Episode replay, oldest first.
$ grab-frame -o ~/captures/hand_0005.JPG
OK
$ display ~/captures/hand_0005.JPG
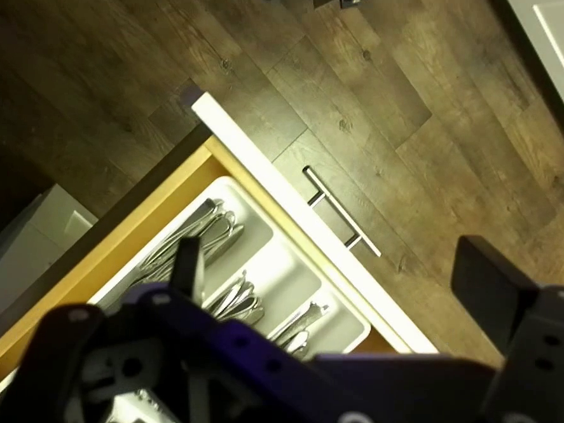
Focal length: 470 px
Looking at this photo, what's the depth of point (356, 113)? 1.31 m.
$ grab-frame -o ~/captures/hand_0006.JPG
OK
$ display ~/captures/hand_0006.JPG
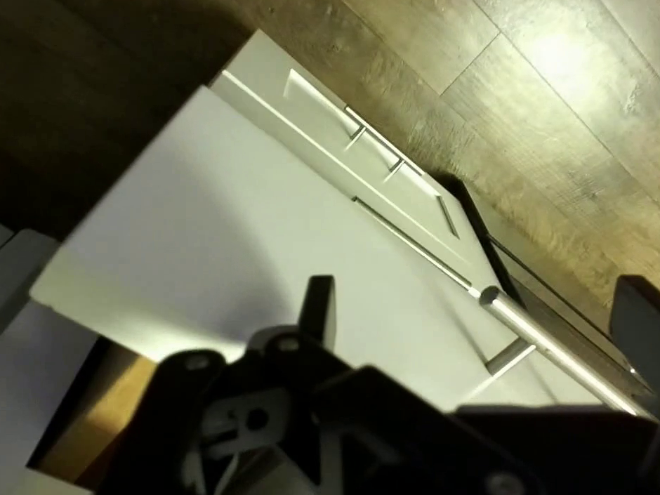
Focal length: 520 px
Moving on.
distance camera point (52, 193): 0.99 m.
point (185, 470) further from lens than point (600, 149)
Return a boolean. False
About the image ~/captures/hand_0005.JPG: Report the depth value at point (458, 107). 1.40 m.
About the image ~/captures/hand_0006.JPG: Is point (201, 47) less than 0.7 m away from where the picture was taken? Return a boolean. False
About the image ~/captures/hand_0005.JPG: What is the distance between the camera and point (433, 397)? 0.09 m.
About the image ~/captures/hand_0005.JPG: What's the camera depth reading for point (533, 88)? 1.45 m.
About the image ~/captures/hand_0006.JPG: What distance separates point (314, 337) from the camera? 0.13 m.
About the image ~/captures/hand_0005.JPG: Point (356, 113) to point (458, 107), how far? 0.32 m.
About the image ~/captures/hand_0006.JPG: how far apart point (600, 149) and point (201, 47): 0.75 m.
